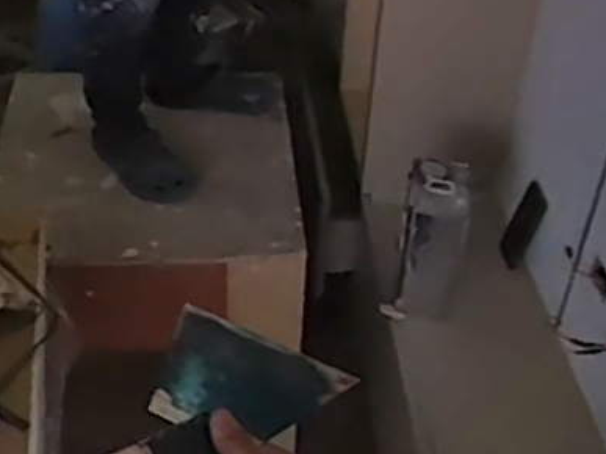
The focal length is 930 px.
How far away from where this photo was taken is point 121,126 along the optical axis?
1665 mm

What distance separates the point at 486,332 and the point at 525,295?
0.380ft

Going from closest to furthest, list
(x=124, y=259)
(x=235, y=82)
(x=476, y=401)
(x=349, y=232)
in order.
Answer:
1. (x=124, y=259)
2. (x=476, y=401)
3. (x=235, y=82)
4. (x=349, y=232)

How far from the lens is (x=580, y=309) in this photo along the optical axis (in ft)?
5.065

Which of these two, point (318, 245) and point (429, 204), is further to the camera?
point (318, 245)

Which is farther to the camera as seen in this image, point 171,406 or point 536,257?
point 536,257

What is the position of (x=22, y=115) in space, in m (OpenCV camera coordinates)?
(-0.565, -0.226, 1.884)

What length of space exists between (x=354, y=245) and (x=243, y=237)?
559 mm

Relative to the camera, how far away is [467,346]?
1753 mm

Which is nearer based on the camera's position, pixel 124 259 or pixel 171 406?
pixel 171 406

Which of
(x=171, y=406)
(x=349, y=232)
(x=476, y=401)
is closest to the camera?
(x=171, y=406)

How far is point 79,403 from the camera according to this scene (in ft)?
6.451

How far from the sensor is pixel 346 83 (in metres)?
2.252

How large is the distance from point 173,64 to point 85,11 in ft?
1.030

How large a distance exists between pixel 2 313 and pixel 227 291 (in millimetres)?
556

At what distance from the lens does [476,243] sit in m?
2.089

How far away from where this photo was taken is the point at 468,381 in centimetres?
175.2

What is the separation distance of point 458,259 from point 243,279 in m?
0.411

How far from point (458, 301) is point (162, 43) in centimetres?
77.4

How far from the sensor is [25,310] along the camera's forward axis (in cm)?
121.1

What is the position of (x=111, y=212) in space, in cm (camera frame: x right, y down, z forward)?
(-33.9, -2.6, 165.9)

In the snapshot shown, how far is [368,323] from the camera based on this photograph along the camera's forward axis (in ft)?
5.963

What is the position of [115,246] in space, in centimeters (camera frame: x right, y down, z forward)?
(-32.3, 3.4, 160.5)
